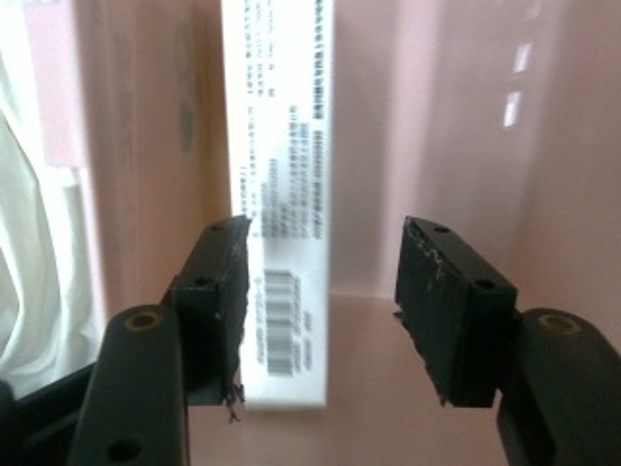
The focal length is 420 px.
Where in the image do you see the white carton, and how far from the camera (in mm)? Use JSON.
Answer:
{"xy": [284, 195], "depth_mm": 116}

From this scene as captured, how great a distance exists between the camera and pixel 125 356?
0.06m

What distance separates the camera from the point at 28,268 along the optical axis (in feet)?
0.78

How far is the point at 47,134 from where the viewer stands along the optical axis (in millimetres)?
86

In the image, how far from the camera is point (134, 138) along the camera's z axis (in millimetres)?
109

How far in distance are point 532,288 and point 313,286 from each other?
15.3cm

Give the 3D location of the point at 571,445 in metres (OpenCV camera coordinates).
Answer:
(0.030, 0.025, 0.050)

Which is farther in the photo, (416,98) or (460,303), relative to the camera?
(416,98)

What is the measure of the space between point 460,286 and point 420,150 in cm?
14.1

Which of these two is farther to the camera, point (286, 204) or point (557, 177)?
point (557, 177)

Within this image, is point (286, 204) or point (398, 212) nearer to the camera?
point (286, 204)

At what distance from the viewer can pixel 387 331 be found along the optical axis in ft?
0.78

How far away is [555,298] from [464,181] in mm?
80

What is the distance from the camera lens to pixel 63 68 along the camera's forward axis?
0.268 ft

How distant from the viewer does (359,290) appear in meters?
0.23

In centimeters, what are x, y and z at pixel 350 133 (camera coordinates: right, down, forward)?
(1.9, -4.8, 20.5)

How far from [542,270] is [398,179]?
8.9cm

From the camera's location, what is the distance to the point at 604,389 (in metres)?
0.06
